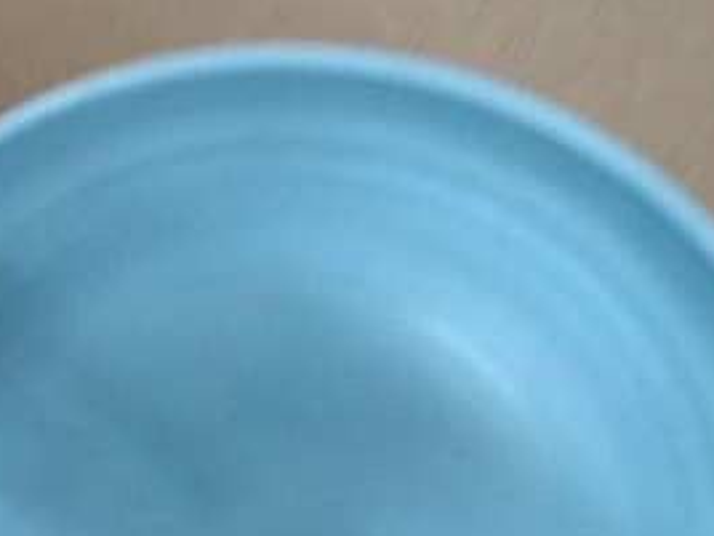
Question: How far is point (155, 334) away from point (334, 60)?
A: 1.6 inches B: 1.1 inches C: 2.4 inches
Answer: C

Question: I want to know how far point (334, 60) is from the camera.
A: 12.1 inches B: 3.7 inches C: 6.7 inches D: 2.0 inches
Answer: C

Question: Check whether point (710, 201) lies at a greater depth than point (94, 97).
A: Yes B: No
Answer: A

